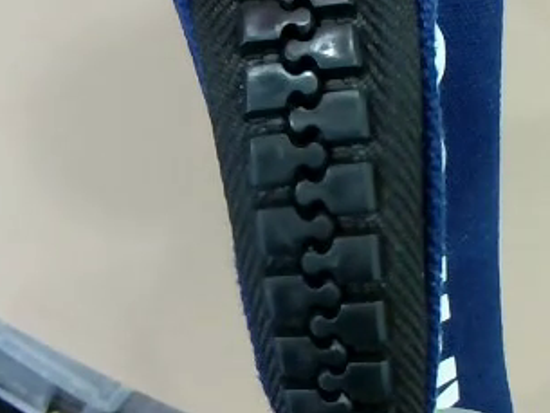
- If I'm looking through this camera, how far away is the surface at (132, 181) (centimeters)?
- around 36.4 cm
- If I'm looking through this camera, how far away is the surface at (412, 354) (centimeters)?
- around 7.5 cm
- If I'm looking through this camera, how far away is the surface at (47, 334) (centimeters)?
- around 40.5 cm
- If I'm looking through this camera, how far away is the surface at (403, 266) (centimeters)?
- around 7.2 cm
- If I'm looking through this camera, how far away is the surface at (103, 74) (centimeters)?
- around 34.0 cm
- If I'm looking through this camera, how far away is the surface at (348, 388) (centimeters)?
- around 7.5 cm
